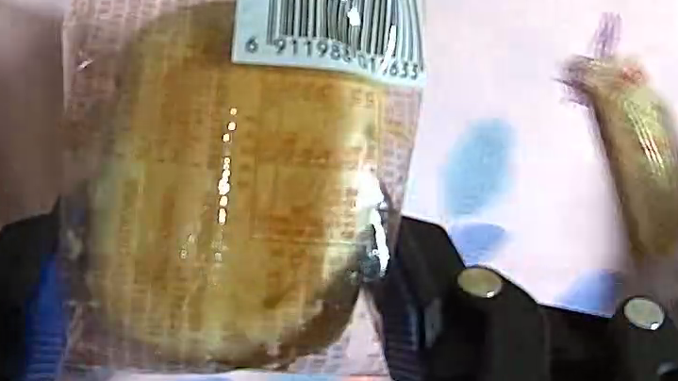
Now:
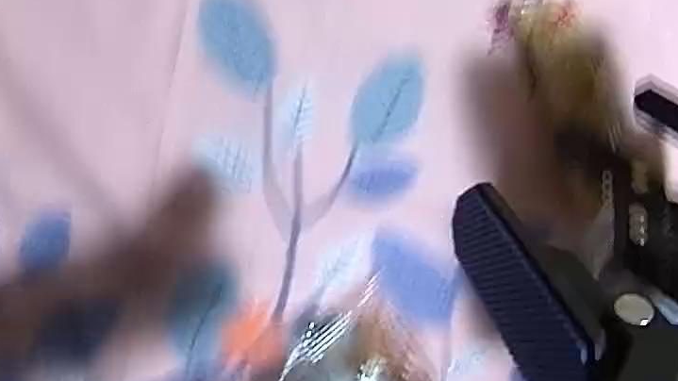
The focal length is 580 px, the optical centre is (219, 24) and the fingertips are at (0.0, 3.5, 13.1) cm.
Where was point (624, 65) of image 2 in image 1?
out of view
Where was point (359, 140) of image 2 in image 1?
[450, 212]
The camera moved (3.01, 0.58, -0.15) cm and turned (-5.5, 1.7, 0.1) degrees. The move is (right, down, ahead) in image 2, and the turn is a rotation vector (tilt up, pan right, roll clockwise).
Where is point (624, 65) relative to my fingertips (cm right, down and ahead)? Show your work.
In image 1: out of view, so can't triangulate
Estimated depth ~ 25.4 cm
Right of the camera ~ 21.6 cm
Down from the camera ~ 2.2 cm
From the fingertips = (right, down, depth) - fingertips = (21.6, 2.2, 25.4) - (0.0, 3.5, 13.1) = (21.6, -1.3, 12.3) cm
Between the fingers? no
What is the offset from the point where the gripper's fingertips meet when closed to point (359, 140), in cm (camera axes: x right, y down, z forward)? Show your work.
In image 1: (450, 212)
Lens distortion: too large to triangulate
Estimated depth ~ 21.3 cm
Right of the camera ~ 5.3 cm
Down from the camera ~ 4.4 cm
From the fingertips = (right, down, depth) - fingertips = (5.3, 4.4, 21.3) - (0.0, 3.5, 13.1) = (5.3, 0.9, 8.2) cm
Between the fingers? no
